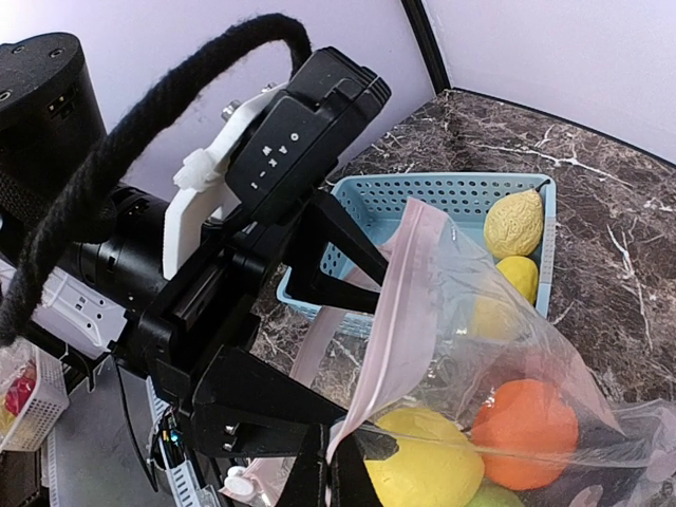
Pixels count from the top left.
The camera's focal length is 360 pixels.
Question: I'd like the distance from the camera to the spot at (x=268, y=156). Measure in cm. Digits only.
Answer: 9.8

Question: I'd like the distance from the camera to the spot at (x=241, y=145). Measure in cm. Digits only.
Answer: 10.0

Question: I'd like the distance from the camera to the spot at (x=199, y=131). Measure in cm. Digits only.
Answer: 56.5

